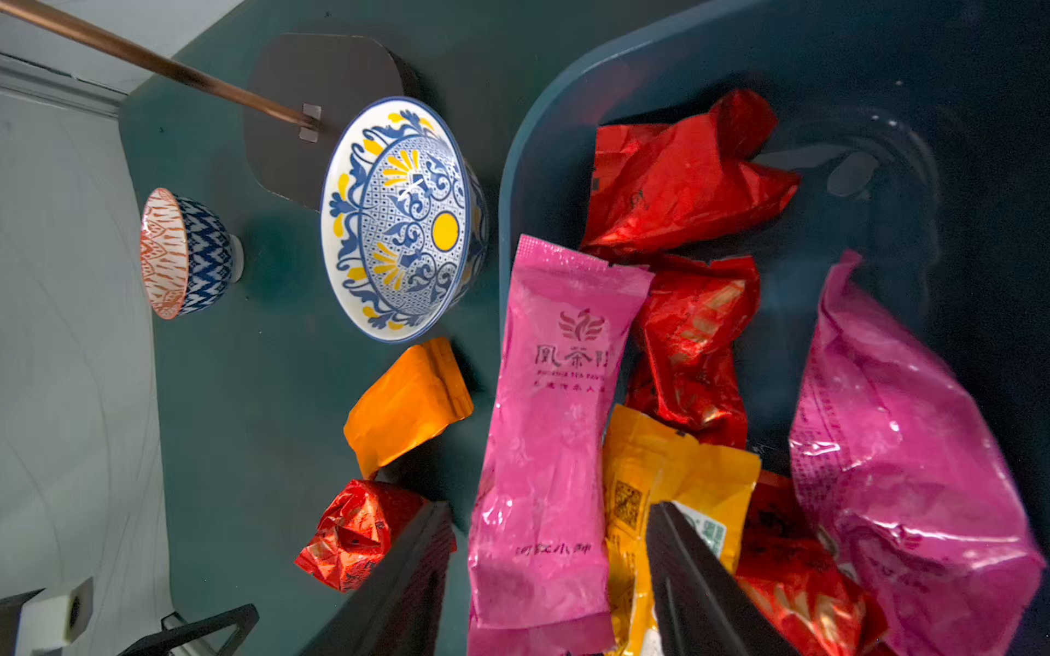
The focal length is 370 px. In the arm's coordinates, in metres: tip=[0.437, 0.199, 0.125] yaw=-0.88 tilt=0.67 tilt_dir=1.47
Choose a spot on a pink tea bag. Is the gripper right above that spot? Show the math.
Pink tea bag: pixel (560, 398)
Spot straight below the gripper: (585, 478)
Gap right in the picture ≈ -0.009 m
Gap up in the picture ≈ 0.025 m
Picture right, in the arm's axes = (cos(yaw), sin(yaw)) = (cos(-0.88), sin(-0.88)) = (0.637, -0.771)
Picture up, in the arm's axes = (-sin(yaw), cos(yaw)) = (0.771, 0.637)
Move = gap right × picture right + gap up × picture up = -0.009 × (0.637, -0.771) + 0.025 × (0.771, 0.637) = (0.014, 0.023) m
Goal = tip + move = (0.437, 0.199) + (0.014, 0.023) = (0.451, 0.222) m
Distance to move = √(0.014² + 0.023²) = 0.027 m
Lined up (within 0.02 m)? 0.027 ≥ 0.02, so no
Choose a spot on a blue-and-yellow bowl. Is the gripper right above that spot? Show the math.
Blue-and-yellow bowl: pixel (402, 221)
Spot straight below the gripper: (585, 478)
Gap right in the picture ≈ -0.145 m
Gap up in the picture ≈ 0.112 m
Picture right, in the arm's axes = (cos(yaw), sin(yaw)) = (cos(-0.88), sin(-0.88)) = (0.637, -0.771)
Picture up, in the arm's axes = (-sin(yaw), cos(yaw)) = (0.771, 0.637)
Move = gap right × picture right + gap up × picture up = -0.145 × (0.637, -0.771) + 0.112 × (0.771, 0.637) = (-0.006, 0.183) m
Goal = tip + move = (0.437, 0.199) + (-0.006, 0.183) = (0.431, 0.382) m
Distance to move = √((-0.006)² + 0.183²) = 0.183 m
Lined up (within 0.02 m)? 0.183 ≥ 0.02, so no
